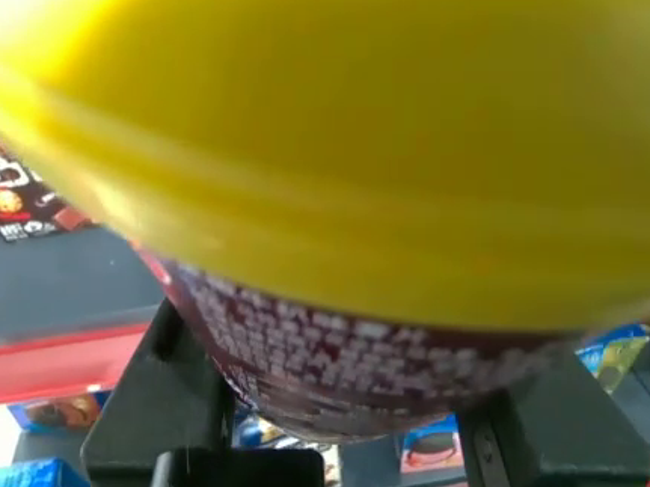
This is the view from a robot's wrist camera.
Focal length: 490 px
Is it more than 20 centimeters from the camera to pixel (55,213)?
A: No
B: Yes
B
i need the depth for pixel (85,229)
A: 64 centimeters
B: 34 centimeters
B
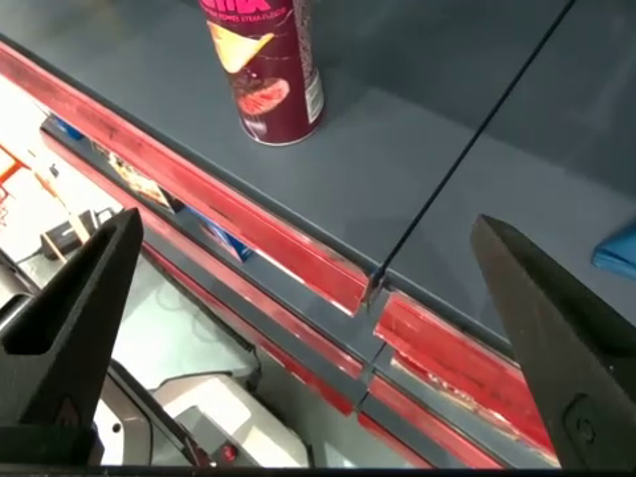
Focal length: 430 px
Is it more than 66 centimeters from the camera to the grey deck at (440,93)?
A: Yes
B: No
B
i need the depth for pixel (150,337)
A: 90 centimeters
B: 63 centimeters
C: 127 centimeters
C
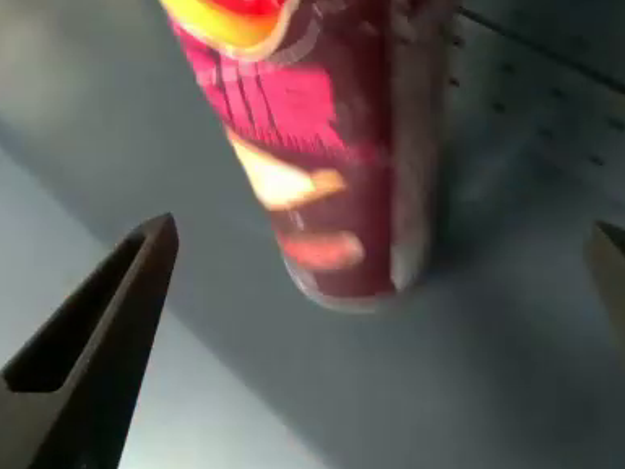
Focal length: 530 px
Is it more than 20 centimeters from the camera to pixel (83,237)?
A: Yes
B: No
A
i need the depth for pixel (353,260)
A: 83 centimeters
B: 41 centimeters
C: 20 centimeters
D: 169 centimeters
C
